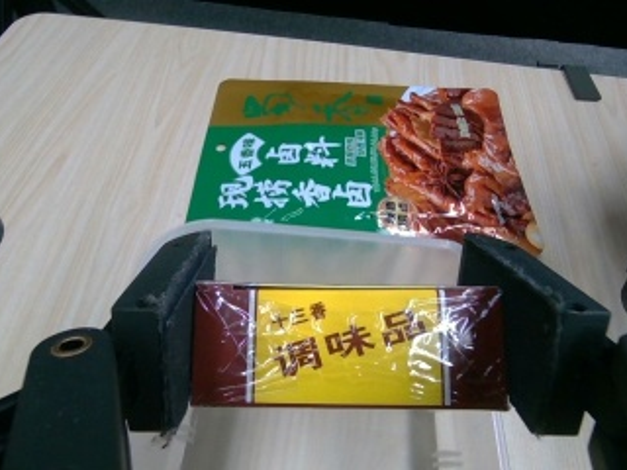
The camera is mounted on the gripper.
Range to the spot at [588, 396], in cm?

~7 cm

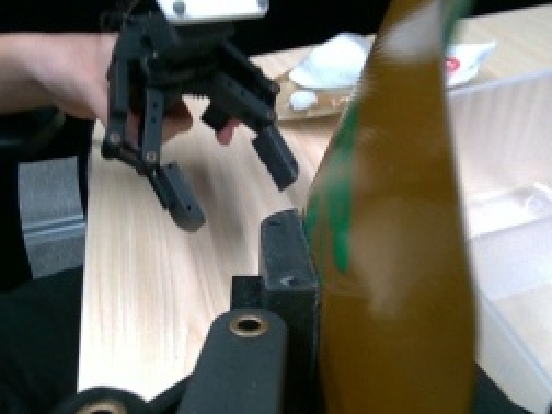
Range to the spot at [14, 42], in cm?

~34 cm

